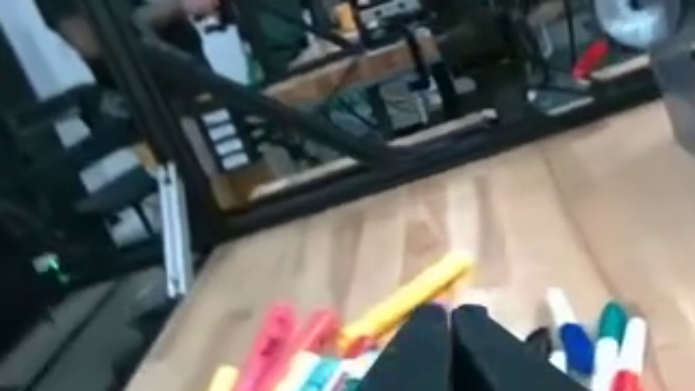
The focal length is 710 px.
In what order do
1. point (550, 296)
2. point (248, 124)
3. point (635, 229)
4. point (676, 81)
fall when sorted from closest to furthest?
point (550, 296) < point (635, 229) < point (676, 81) < point (248, 124)

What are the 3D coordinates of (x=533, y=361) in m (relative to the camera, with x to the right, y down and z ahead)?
(0.023, 0.020, 0.085)

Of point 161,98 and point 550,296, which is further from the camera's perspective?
point 161,98

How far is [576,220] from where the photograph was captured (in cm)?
52.6

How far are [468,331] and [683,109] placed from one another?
51.5cm

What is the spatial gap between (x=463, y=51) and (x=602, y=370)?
17.34 inches

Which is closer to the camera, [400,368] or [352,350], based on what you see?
[400,368]

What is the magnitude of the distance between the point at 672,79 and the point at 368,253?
29.6 centimetres

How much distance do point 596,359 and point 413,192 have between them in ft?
1.268

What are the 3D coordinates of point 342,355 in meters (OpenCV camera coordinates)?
(-0.003, 0.105, 0.465)

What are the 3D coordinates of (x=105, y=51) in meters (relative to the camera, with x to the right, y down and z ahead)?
(-0.243, -0.145, 0.743)

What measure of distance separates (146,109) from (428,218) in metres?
0.326

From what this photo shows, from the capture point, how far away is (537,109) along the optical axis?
724 millimetres

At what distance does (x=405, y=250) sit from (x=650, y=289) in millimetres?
231

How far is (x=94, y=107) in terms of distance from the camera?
0.801 metres

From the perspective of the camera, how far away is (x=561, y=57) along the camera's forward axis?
736mm

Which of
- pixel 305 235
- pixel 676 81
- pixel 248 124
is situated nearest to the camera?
pixel 676 81

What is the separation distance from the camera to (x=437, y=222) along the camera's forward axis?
62.6cm

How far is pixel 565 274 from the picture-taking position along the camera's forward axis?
458 millimetres

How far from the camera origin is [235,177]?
2.720 feet

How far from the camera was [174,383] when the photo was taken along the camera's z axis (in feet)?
1.760

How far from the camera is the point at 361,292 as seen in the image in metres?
0.554

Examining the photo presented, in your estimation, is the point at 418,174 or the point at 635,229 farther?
the point at 418,174
